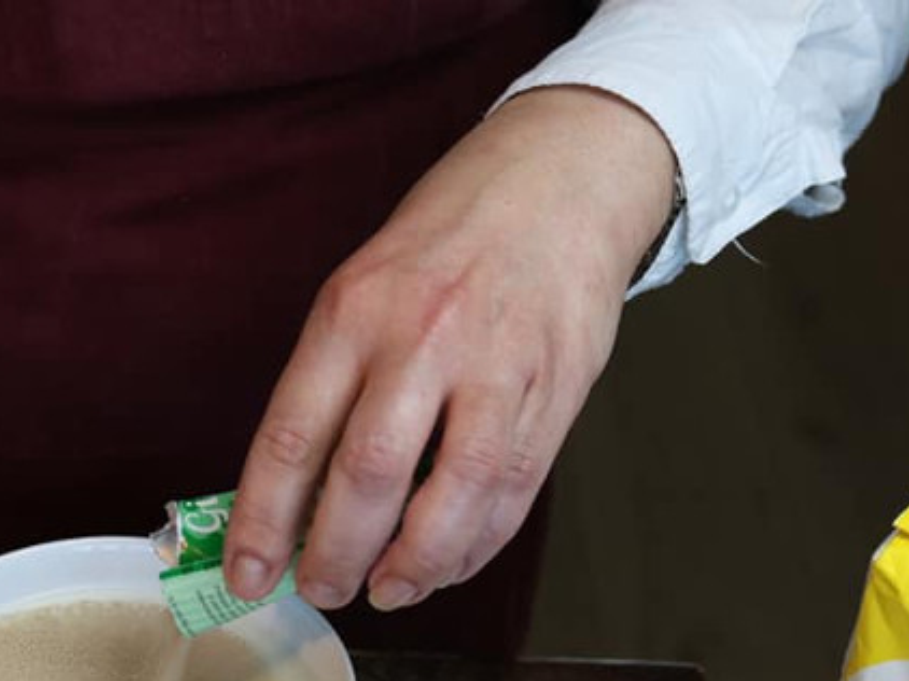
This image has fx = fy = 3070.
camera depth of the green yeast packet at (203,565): 848 millimetres
